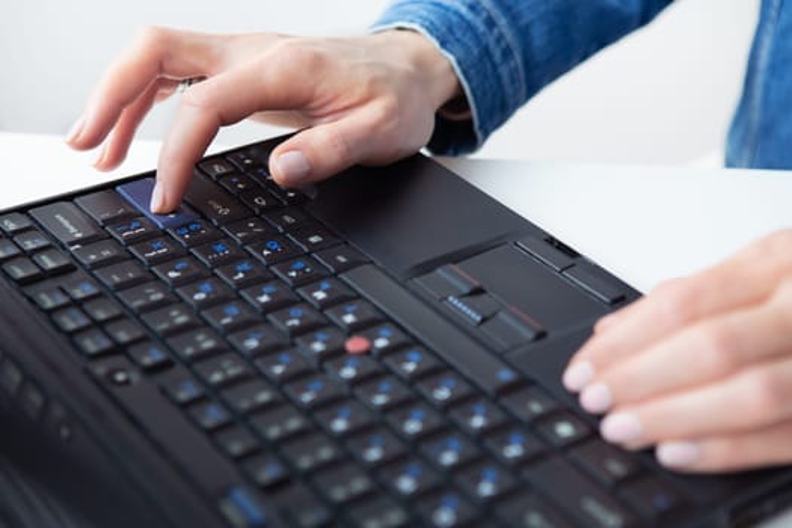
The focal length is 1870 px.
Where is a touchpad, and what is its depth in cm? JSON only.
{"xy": [533, 288], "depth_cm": 72.2}
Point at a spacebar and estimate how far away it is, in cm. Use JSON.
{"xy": [432, 329], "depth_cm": 69.1}
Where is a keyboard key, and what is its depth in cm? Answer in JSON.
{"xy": [144, 201], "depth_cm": 77.4}
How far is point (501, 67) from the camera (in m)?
0.91
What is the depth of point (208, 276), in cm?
72.1
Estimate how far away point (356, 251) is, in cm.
74.3
